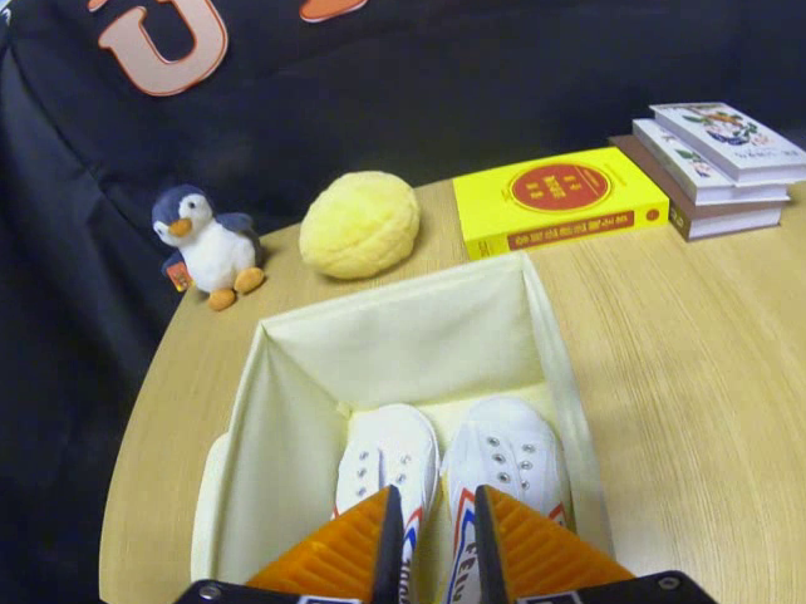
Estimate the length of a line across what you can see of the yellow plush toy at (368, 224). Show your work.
Real size ≈ 14.6 cm
Endpoints: (301, 224), (418, 224)
Size in the image = 418 - 301 = 117 px
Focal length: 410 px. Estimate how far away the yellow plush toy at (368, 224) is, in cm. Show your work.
Distance = focal length · real size / size in the image = 410 · 14.6 / 117 = 51.2 cm
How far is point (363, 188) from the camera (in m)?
0.477
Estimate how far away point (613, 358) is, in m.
0.350
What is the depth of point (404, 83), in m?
0.602
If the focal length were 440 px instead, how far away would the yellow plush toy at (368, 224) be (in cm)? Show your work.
Distance = focal length · real size / size in the image = 440 · 14.6 / 117 = 54.9 cm
